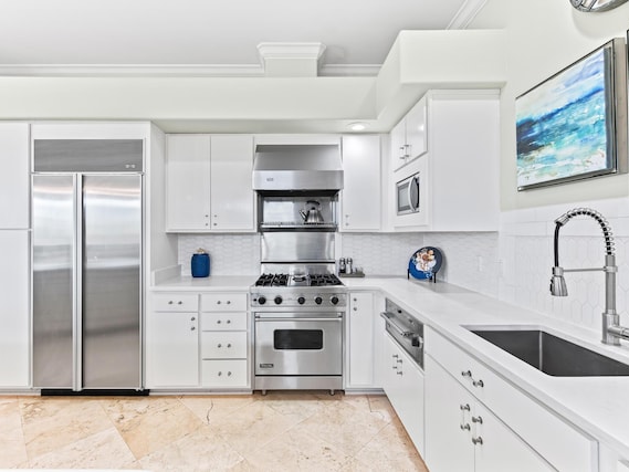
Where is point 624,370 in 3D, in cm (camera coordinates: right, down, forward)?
(107, 47, 136)

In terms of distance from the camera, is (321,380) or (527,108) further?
(321,380)

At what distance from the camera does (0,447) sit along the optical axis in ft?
7.70

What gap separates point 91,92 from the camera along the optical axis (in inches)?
117

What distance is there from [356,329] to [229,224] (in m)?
1.45

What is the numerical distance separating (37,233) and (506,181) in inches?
137

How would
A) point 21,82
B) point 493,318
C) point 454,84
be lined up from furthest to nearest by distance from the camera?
point 21,82 → point 454,84 → point 493,318

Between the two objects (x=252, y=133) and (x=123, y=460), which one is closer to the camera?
(x=123, y=460)

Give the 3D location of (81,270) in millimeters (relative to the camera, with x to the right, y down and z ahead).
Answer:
(-1866, 274, 2974)

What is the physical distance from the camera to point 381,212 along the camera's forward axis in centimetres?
351

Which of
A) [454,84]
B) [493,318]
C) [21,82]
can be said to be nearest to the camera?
[493,318]

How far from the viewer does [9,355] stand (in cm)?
298

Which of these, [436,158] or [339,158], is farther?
[339,158]

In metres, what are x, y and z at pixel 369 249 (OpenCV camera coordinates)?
(0.54, 0.13, 3.80)

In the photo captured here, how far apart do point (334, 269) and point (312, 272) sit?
22cm

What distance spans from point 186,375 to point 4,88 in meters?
2.71

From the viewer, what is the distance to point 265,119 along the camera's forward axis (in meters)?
3.10

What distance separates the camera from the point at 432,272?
10.8 feet

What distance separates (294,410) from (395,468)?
2.93ft

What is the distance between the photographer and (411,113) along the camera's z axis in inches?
108

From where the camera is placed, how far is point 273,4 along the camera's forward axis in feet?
8.58

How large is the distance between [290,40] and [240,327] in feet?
7.79

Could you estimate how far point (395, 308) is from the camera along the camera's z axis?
2.68 m
